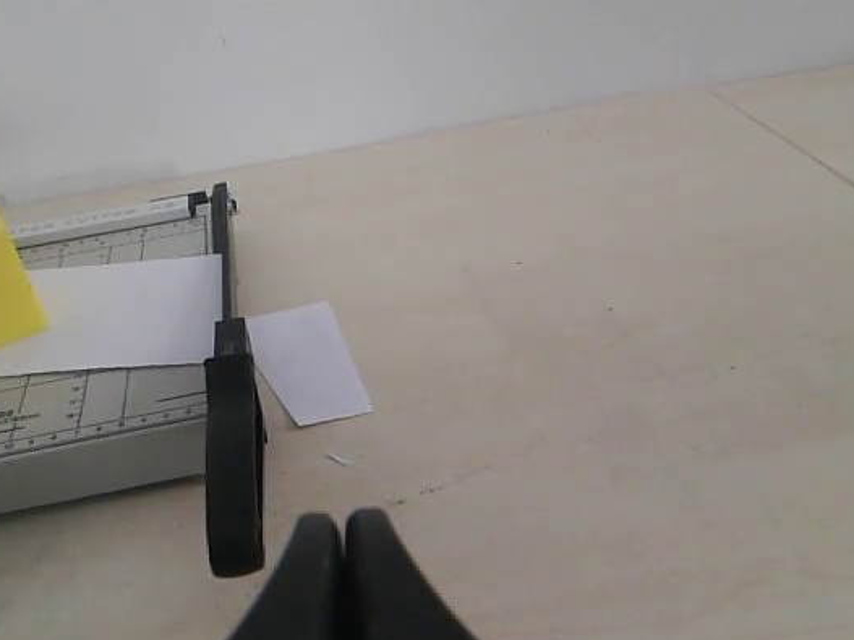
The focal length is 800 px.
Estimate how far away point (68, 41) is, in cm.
59.1
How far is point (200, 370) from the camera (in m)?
0.381
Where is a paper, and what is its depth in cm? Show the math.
Position in the image: (303, 360)
Edges: (269, 382), (347, 349)
Apparent span = sqrt((347 - 269)**2 + (382 - 349)**2) = 85 px
Real span ~ 4.7 cm
Distance = focal length * real span / apparent span = 800 * 4.7 / 85 = 44.2 cm
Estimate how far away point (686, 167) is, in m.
0.550
